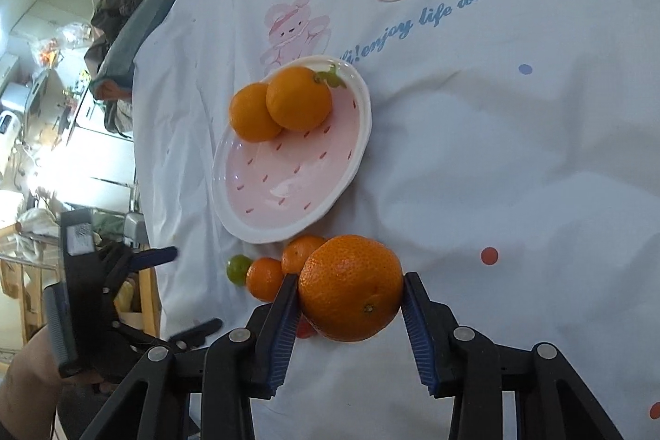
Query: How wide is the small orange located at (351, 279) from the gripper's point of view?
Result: The real-world width of the small orange located at (351, 279) is close to 0.039 metres.
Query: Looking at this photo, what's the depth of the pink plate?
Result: The range from the camera to the pink plate is 0.284 metres.
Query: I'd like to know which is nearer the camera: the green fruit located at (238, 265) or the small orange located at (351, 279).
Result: Weighing the green fruit located at (238, 265) against the small orange located at (351, 279) for camera distance, the nearer is the small orange.
